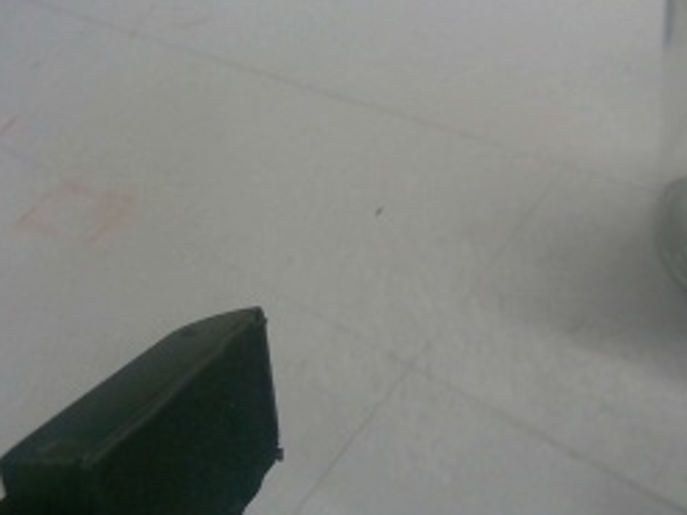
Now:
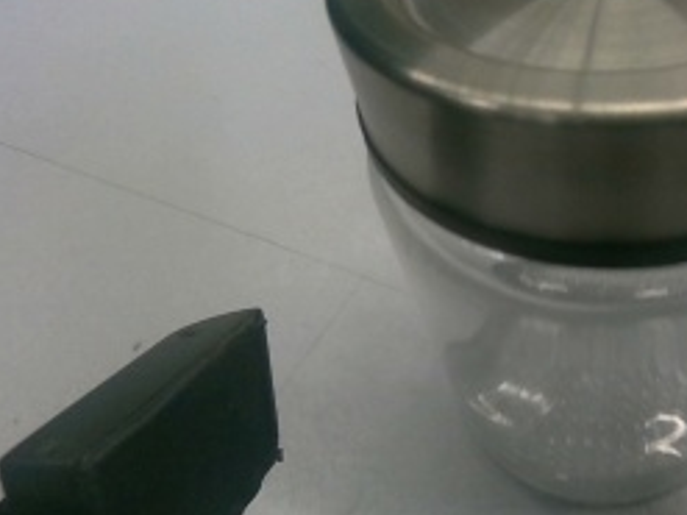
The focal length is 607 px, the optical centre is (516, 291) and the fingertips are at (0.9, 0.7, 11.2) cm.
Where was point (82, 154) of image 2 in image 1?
[309, 74]
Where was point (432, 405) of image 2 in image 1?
[637, 258]
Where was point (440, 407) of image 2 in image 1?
[644, 260]
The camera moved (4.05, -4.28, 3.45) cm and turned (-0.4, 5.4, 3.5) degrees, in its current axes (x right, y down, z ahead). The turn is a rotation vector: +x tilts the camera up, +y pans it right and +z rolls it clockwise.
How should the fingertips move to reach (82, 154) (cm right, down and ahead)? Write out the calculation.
In image 1: (309, 74)
Lens distortion: small
Without the rotation = (309, 74) rotated by (0.4, -5.4, -3.5) degrees = (228, 76)
Parallax in x = 228 - 82 = 146 px
Pixels from centre = 228 - 516 = -288 px
Depth = (focal length * move right - pixels from centre * move ahead) / parallax = (607 * 4.05 - (-288) * 3.45) / 146 = (2458.35 - (-993.6)) / 146 = 3451.95 / 146 = 23.6 cm
Right of the camera ≈ -17.1 cm
Down from the camera ≈ -5.4 cm
From the fingertips = (right, down, depth) - fingertips = (-17.1, -5.4, 23.6) - (0.9, 0.7, 11.2) = (-18.0, -6.1, 12.4) cm
Between the fingers? no
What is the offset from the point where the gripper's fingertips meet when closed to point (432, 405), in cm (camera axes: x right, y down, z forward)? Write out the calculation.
In image 1: (637, 258)
Lens distortion: small
Without the rotation = (637, 258) rotated by (0.4, -5.4, -3.5) degrees = (576, 249)
Parallax in y = 249 - 405 = -156 px
Pixels from centre = 249 - 291 = -42 px
Depth = (focal length * move down - pixels from centre * move ahead) / parallax = (607 * (-4.28) - (-42) * 3.45) / (-156) = (-2597.96 - (-144.9)) / (-156) = -2453.06 / (-156) = 15.7 cm
Right of the camera = (x - centre x) * depth / focal length = (432 - 516) * 15.7 / 607 = -2.2 cm
Down from the camera = (y - centre y) * depth / focal length = (405 - 291) * 15.7 / 607 = 2.9 cm
From the fingertips = (right, down, depth) - fingertips = (-2.2, 2.9, 15.7) - (0.9, 0.7, 11.2) = (-3.1, 2.2, 4.5) cm
Between the fingers? no
